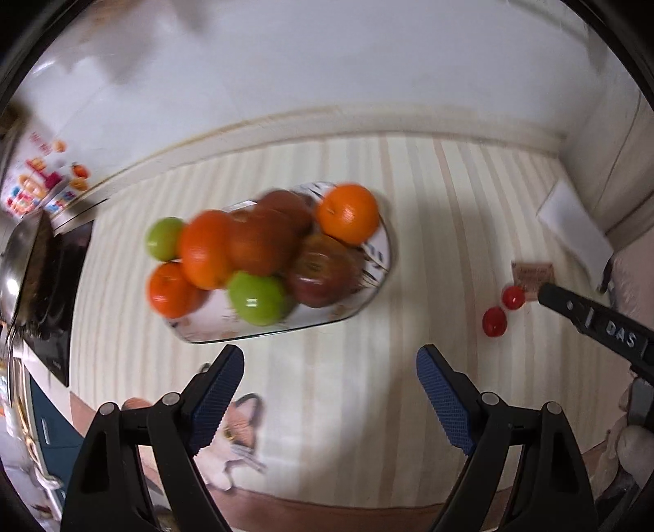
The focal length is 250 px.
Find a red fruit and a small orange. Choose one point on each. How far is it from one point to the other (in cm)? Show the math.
Red fruit: pixel (493, 322), depth ~ 20.8 cm
Small orange: pixel (348, 213), depth ~ 22.5 cm
Offset in the image plane ~ 17.9 cm
Depth offset = 22.5 - 20.8 = 1.7 cm
Distance = sqrt(offset in the image plane**2 + depth offset**2) = sqrt(17.9**2 + 1.7**2) = 18.0 cm
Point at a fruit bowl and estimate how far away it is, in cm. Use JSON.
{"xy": [214, 322], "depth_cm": 26.0}
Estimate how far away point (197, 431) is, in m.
0.062
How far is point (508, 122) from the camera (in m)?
0.261
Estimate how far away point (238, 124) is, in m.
0.320
